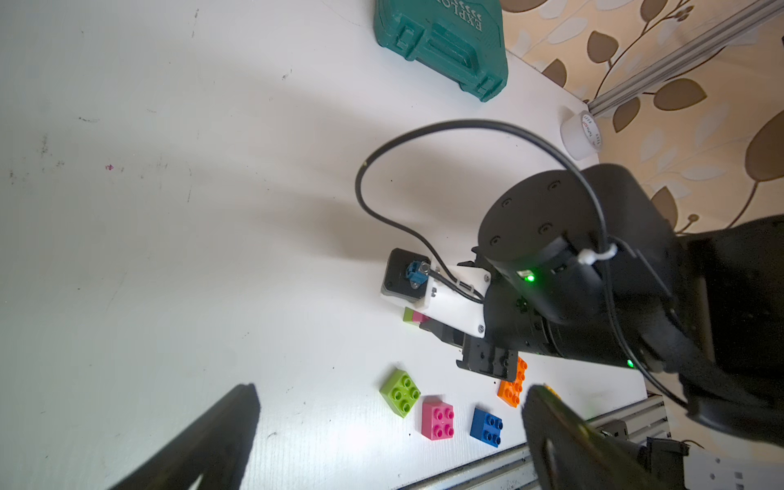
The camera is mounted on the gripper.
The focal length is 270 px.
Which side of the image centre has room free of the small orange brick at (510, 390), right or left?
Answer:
Left
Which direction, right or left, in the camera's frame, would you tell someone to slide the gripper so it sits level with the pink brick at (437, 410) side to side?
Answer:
Right
